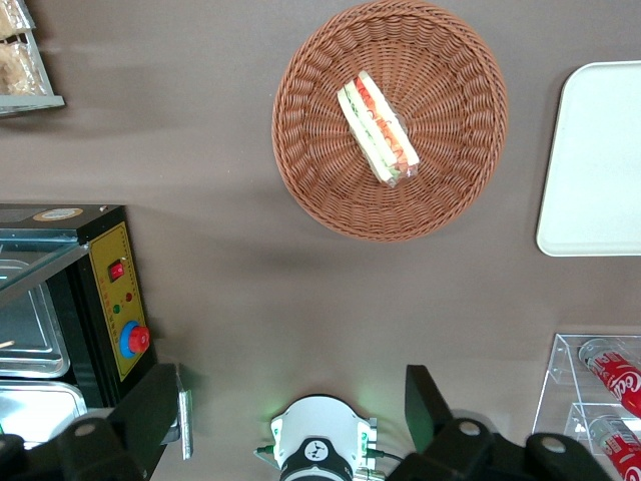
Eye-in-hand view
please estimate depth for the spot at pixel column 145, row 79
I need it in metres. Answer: About 0.533 metres.
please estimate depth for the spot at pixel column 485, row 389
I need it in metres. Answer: About 0.697 metres.
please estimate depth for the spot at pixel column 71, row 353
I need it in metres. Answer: About 0.556 metres.
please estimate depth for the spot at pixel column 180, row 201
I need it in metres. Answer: About 0.598 metres.
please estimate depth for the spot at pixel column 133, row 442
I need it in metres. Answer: About 0.115 metres.
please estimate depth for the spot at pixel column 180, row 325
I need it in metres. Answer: About 0.684 metres.
